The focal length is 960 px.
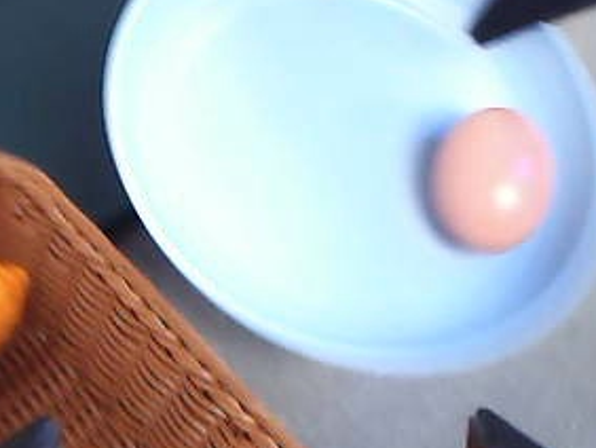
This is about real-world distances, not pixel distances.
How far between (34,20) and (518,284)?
297 mm

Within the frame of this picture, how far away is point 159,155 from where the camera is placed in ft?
1.261

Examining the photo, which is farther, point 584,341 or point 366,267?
point 584,341

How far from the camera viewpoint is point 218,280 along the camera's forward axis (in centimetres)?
37.0

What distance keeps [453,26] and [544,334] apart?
163 mm

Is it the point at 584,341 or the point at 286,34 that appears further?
the point at 584,341

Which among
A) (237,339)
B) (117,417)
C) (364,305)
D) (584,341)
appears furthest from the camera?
(584,341)

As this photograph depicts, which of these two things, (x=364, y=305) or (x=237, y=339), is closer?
(x=364, y=305)

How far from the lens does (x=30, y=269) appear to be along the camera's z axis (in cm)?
41.8

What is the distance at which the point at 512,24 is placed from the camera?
0.426 m

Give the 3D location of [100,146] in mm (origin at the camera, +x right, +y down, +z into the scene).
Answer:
(-101, -39, 487)

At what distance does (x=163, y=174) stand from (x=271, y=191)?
0.046 metres

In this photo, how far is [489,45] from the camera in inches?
17.18

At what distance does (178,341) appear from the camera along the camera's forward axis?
1.248 feet

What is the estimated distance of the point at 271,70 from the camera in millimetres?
415

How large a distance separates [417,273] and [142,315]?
11.3 cm

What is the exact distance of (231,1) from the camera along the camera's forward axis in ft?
1.377

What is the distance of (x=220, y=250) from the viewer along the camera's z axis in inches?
14.85

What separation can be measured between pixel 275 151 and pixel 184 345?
9.0 centimetres

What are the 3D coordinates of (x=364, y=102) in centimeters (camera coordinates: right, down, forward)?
(2.9, -5.3, 41.9)

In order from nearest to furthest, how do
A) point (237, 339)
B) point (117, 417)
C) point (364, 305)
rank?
1. point (364, 305)
2. point (117, 417)
3. point (237, 339)

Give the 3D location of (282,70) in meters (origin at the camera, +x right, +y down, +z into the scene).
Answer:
(-0.007, -0.067, 0.416)

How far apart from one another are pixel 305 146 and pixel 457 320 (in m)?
0.096
